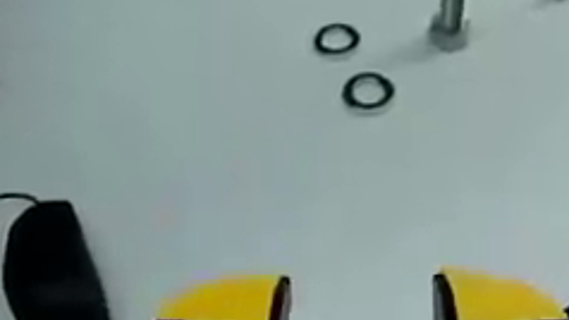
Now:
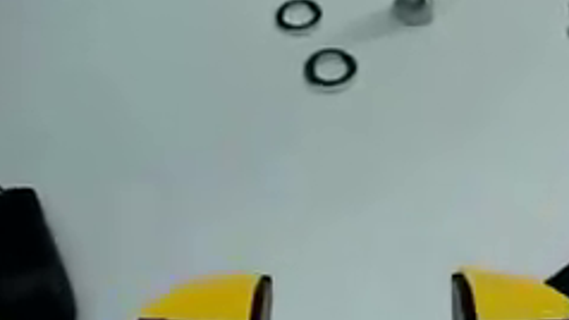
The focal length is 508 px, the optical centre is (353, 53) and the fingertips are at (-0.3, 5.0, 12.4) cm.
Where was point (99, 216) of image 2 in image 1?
[134, 230]
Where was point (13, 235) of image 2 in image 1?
[47, 246]
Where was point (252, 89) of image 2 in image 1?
[286, 112]
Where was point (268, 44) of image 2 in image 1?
[305, 67]
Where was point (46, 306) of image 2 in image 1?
[79, 316]
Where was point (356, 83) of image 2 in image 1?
[393, 107]
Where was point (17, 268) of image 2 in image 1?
[51, 278]
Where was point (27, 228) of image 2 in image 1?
[63, 239]
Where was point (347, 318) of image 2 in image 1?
out of view
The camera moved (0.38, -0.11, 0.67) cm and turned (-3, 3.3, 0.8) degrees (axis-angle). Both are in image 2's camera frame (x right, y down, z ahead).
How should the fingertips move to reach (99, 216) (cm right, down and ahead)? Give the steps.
Same point in image 1: (134, 230)
Lens distortion: too large to triangulate
Depth by eye: about 27.1 cm
Right of the camera: about -15.5 cm
Down from the camera: about 9.9 cm
Offset = (right, down, depth) - fingertips = (-15.5, 9.9, 27.1) - (-0.3, 5.0, 12.4) = (-15.2, 4.9, 14.7) cm
Between the fingers? no
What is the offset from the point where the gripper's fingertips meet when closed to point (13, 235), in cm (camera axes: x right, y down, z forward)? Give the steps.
Same point in image 1: (47, 246)
Lens distortion: too large to triangulate
Depth by eye: about 23.9 cm
Right of the camera: about -20.3 cm
Down from the camera: about 10.8 cm
Offset = (right, down, depth) - fingertips = (-20.3, 10.8, 23.9) - (-0.3, 5.0, 12.4) = (-20.0, 5.8, 11.5) cm
Between the fingers? no
